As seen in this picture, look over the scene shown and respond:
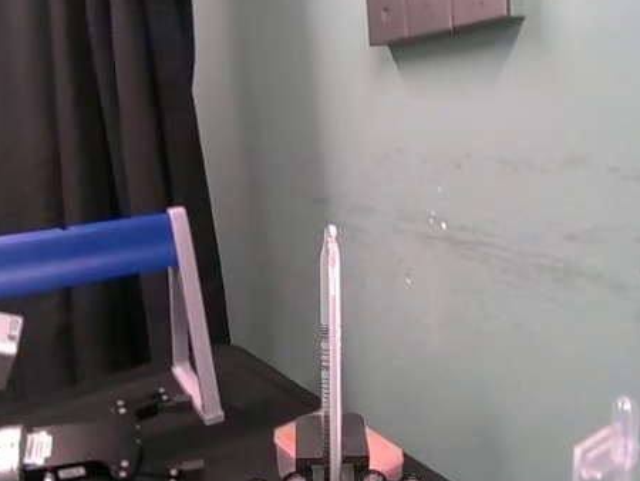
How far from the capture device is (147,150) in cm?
100.3

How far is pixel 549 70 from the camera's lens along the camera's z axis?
2.296 feet

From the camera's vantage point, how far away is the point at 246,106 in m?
1.331

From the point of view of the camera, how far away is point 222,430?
71.1 centimetres

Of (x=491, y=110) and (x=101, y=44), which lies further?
(x=101, y=44)

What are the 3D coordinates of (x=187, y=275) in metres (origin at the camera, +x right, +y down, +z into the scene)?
(-0.172, 0.045, 0.716)

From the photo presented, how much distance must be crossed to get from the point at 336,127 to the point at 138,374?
1.862 ft

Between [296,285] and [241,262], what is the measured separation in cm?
26.8

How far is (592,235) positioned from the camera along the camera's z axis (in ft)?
2.291

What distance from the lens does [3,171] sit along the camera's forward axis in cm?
118.3

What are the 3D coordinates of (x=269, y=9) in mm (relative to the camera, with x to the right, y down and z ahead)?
(-108, -491, 1172)

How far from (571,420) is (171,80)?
85.0cm

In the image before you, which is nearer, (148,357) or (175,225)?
(175,225)

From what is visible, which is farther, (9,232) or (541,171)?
(9,232)

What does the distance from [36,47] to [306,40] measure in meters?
0.569

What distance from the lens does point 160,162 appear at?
3.328ft

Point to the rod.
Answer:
(329,365)

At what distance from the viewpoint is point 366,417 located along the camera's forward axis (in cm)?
118.1
